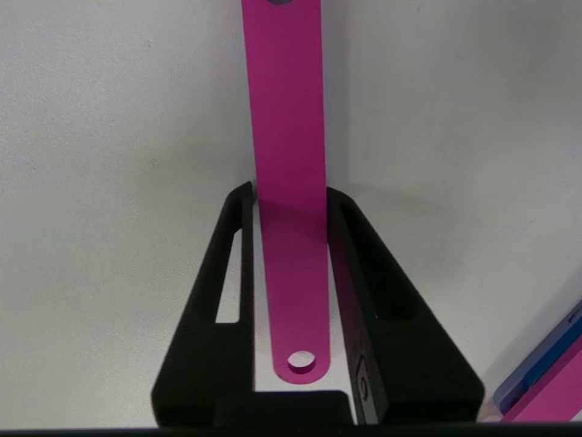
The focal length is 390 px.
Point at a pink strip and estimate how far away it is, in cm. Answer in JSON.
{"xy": [282, 28], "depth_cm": 9.5}
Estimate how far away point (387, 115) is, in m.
0.12
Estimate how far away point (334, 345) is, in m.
0.14
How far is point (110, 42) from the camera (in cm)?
10.9
